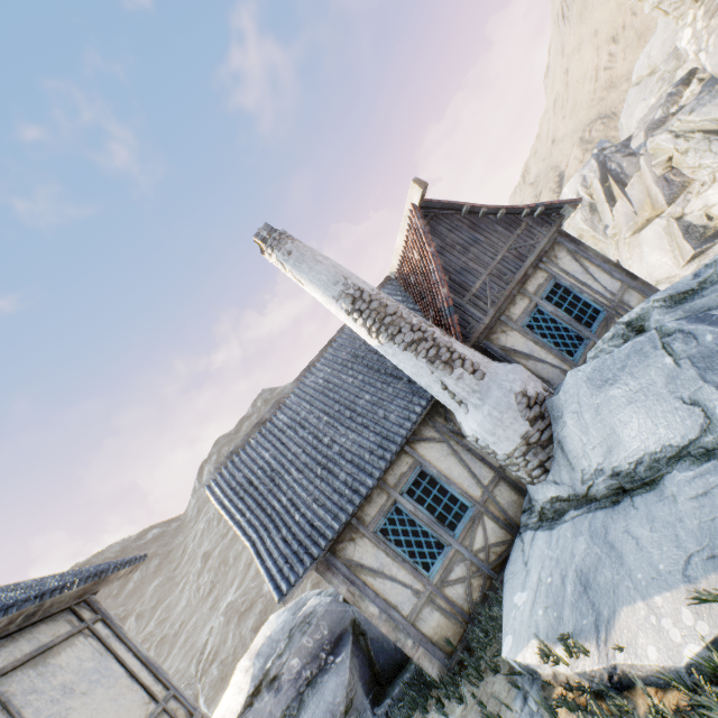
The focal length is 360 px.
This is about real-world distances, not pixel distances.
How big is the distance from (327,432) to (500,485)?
3.78m

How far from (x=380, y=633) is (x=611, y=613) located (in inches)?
217

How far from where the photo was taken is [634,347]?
4773mm

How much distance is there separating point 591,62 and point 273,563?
7107 centimetres

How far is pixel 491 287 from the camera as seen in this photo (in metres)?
7.77

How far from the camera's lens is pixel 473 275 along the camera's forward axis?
784 centimetres

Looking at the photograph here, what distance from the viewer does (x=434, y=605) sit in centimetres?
644

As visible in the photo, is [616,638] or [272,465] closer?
[616,638]

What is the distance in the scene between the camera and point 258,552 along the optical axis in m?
6.79

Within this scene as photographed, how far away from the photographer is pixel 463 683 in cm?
579

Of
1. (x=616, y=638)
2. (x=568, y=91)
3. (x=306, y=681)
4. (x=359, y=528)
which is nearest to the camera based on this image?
(x=616, y=638)

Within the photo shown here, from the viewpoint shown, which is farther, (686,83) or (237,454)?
(686,83)

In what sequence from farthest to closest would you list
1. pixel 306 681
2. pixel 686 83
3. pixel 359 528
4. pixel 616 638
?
1. pixel 686 83
2. pixel 306 681
3. pixel 359 528
4. pixel 616 638

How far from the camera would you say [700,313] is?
14.1ft

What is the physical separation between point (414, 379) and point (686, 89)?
109ft

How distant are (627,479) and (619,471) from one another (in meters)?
0.12

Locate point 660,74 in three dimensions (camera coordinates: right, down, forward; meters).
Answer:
(24.45, -23.08, 29.14)

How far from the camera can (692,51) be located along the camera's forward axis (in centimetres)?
2373

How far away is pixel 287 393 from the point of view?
9578 millimetres

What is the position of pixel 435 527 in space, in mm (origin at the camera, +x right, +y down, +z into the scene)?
(1463, 3215, 6836)

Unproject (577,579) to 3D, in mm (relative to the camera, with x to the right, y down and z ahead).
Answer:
(2759, 2787, 4539)

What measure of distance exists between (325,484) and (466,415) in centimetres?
302

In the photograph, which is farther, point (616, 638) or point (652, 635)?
point (616, 638)
